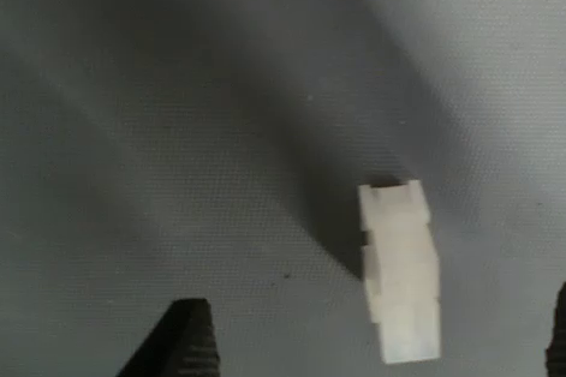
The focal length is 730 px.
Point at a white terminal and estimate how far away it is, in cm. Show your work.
Position in the image: (400, 258)
Edges: (393, 186), (410, 360)
Span in pixels = √((410 - 393)² + (360 - 186)²) = 175 px
Physical span ≈ 3.1 cm
Depth = focal length × physical span / span in pixels = 730 × 3.1 / 175 = 12.9 cm
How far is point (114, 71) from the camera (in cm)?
12.6
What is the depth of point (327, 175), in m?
0.137
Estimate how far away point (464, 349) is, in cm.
14.6
